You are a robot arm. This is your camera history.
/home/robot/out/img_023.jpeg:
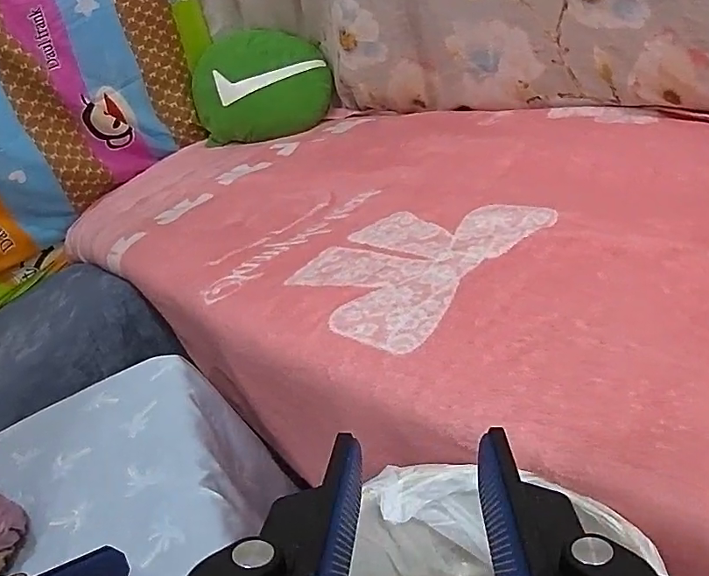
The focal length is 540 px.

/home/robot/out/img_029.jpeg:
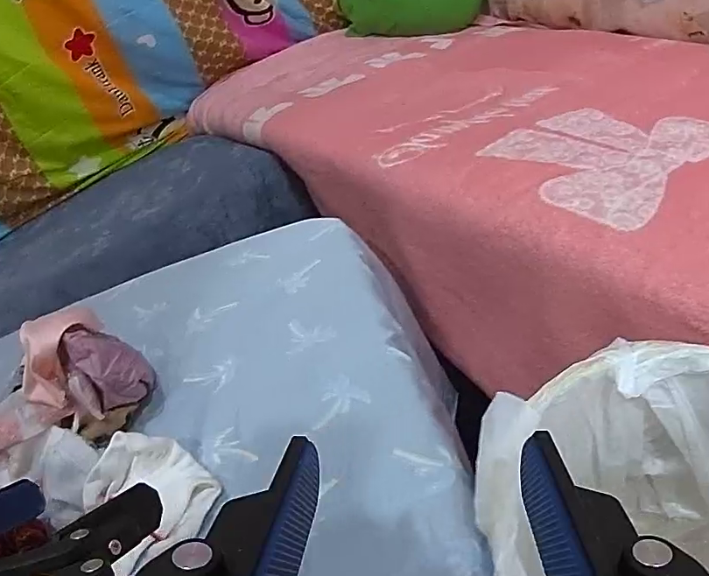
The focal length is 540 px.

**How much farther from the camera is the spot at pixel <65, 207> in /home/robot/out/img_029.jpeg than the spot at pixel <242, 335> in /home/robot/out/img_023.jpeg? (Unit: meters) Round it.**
0.43 m.

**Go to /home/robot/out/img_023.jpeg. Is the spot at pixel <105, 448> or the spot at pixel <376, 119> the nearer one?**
The spot at pixel <105, 448>.

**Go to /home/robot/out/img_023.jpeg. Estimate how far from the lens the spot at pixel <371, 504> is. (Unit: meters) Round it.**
0.36 m.

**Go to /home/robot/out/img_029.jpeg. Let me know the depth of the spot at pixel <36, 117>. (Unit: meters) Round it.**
0.90 m.

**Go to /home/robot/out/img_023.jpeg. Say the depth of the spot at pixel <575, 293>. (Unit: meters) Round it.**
0.45 m.

